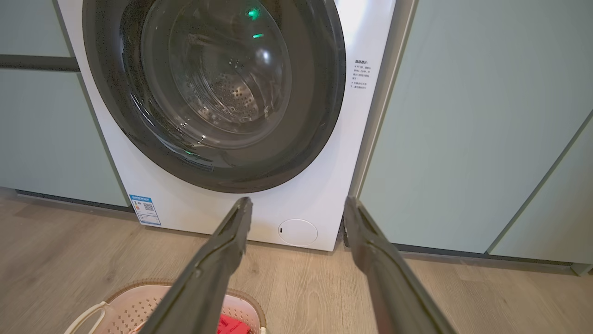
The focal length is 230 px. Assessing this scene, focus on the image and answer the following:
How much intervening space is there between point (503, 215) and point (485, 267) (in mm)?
231

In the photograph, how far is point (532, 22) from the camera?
36.8 cm

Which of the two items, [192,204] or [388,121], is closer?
[388,121]

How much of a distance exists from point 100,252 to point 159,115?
1.541ft

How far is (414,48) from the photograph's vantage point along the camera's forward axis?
40.4cm

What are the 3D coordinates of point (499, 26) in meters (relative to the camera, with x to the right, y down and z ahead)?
(0.359, -0.243, 0.377)

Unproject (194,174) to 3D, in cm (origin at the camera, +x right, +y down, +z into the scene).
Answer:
(-23.1, 2.0, 53.2)

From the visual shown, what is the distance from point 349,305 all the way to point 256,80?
1.901ft

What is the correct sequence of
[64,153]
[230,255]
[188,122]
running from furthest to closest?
[64,153] > [188,122] > [230,255]

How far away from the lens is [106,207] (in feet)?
2.35

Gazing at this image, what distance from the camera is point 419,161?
519 millimetres

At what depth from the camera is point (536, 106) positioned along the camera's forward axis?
17.47 inches

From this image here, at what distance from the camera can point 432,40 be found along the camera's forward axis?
15.59 inches

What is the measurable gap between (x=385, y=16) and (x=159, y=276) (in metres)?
0.78

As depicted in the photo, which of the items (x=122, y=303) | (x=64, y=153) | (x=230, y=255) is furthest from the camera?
(x=64, y=153)

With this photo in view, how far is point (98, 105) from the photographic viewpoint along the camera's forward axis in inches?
19.61

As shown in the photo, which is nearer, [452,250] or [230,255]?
[230,255]

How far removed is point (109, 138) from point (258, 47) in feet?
1.40

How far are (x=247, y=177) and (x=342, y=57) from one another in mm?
311

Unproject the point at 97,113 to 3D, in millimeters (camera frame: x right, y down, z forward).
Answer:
(-449, -119, 511)

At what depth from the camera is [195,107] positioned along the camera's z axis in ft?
1.66

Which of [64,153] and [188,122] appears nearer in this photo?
[188,122]

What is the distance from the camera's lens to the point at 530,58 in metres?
0.40
